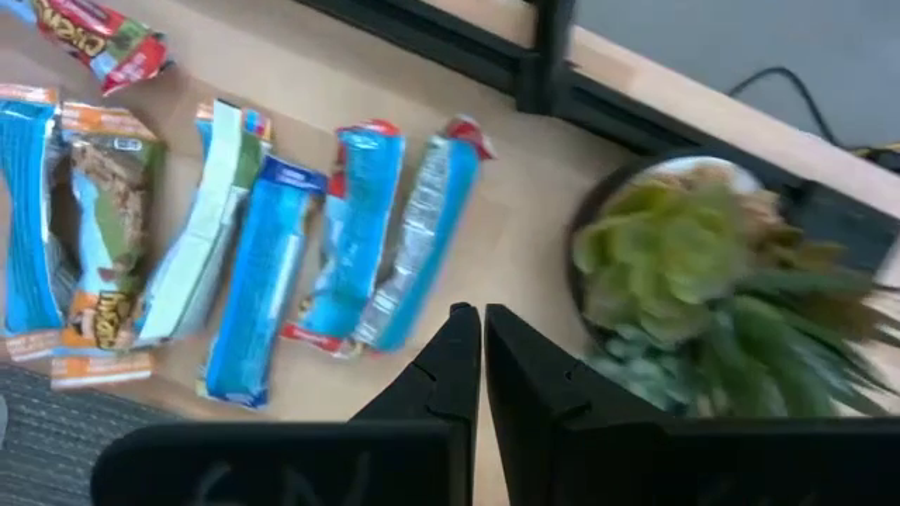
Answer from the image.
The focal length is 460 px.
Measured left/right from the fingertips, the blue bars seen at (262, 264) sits 10.2 centimetres left.
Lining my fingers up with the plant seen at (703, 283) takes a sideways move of 9.0 centimetres right.
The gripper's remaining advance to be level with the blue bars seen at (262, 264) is 11.3 centimetres.
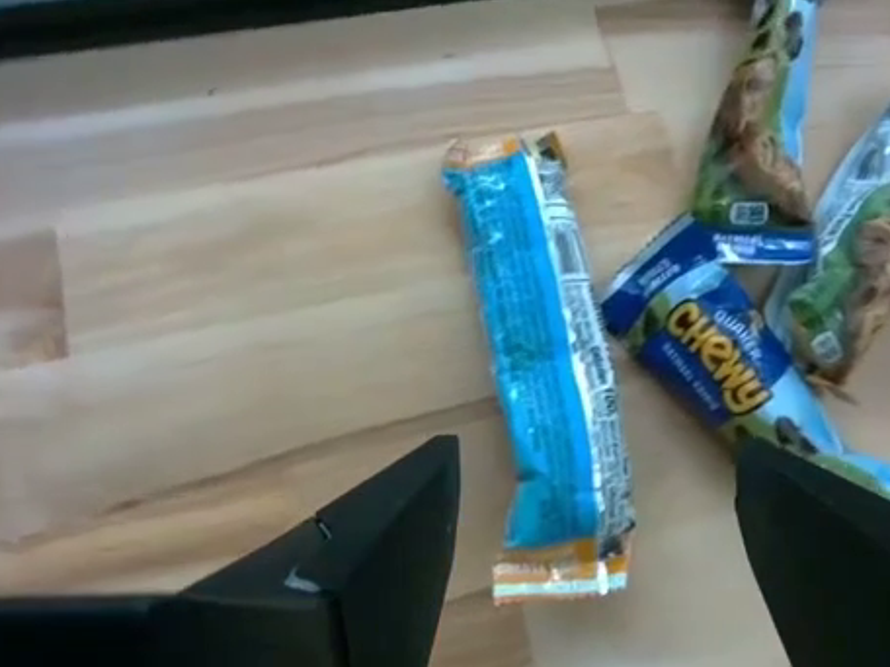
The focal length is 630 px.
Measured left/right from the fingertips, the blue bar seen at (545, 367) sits 0.9 centimetres left.
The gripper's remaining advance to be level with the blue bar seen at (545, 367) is 5.8 centimetres.
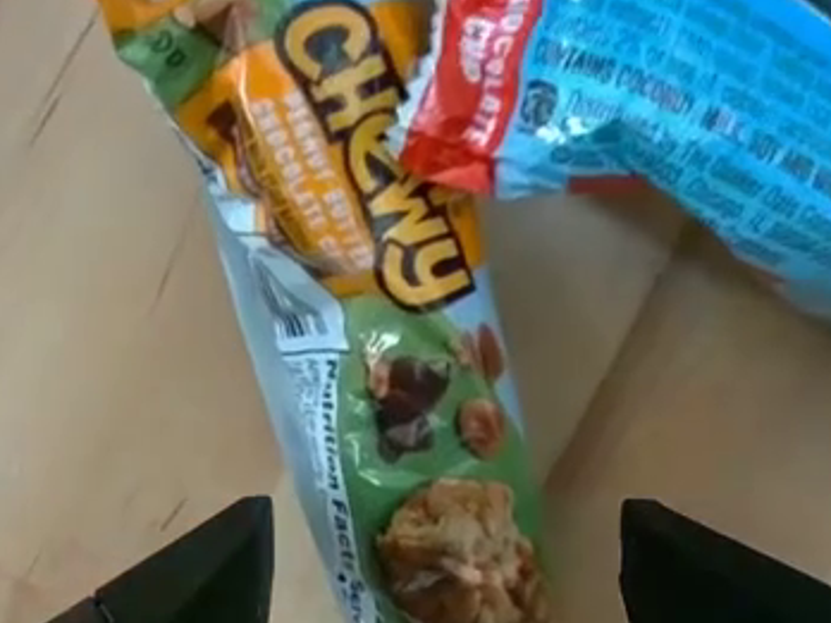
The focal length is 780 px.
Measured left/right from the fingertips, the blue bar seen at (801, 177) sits 3.2 centimetres right.
